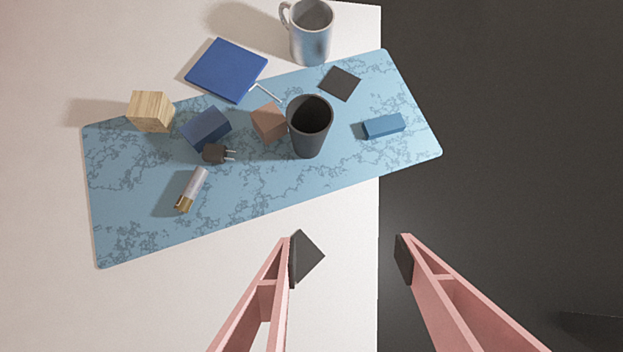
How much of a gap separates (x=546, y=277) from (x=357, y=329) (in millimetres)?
1196

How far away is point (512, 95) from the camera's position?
4.859ft

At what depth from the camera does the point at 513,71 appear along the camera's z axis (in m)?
1.536

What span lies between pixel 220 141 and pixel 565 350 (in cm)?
143.8

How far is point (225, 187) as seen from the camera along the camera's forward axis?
0.451 m

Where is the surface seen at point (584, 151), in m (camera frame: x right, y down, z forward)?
(1.296, -0.117, 1.389)

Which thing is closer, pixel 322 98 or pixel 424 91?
pixel 322 98

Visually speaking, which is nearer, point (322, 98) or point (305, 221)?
point (322, 98)

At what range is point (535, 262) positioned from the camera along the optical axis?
1194 mm

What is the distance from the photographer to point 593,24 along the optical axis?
168.5cm

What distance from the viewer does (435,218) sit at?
48.78 inches

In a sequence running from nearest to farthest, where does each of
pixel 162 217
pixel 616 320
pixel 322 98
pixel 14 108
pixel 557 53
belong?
1. pixel 322 98
2. pixel 162 217
3. pixel 14 108
4. pixel 616 320
5. pixel 557 53

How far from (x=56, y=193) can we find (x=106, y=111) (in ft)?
0.490

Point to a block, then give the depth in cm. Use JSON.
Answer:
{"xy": [269, 122], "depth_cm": 44.6}

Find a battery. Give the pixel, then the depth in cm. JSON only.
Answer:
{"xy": [191, 190], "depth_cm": 42.7}

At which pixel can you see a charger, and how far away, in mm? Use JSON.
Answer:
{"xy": [216, 153], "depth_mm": 445}

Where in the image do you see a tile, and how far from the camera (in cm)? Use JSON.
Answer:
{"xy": [305, 255], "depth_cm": 42.2}

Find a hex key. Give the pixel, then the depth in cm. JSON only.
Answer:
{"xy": [264, 90], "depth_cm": 51.4}

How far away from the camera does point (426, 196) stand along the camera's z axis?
1.271 m

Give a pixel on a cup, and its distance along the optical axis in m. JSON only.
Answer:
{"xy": [308, 121], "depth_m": 0.453}

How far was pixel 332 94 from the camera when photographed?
1.698 feet

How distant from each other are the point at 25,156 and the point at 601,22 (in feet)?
8.550

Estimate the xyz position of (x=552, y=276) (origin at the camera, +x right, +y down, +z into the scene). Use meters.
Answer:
(0.970, 0.407, 1.178)
